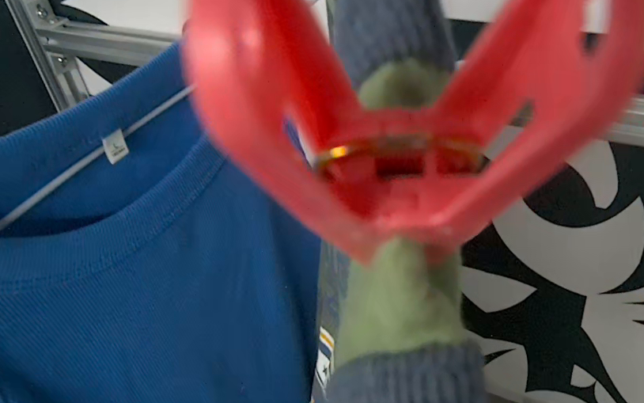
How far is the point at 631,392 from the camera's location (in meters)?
0.574

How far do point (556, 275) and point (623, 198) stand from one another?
12.3 cm

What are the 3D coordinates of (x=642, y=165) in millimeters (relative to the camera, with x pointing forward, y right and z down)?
(429, 287, -30)

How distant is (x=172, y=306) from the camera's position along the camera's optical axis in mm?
342

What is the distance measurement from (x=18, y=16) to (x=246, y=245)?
1.750ft

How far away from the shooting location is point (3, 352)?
28.2cm

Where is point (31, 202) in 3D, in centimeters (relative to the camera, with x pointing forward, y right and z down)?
(28.4, -13.2, 0.0)

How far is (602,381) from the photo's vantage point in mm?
589

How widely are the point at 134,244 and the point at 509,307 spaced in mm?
453

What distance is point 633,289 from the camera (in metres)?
0.501

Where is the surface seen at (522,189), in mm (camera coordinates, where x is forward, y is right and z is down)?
(76, 31, -2)

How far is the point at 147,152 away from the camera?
31.8 cm

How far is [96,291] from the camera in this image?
30.5 centimetres

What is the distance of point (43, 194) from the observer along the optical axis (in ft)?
0.939

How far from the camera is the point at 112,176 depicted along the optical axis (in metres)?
0.309

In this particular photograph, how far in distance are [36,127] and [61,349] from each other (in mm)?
106
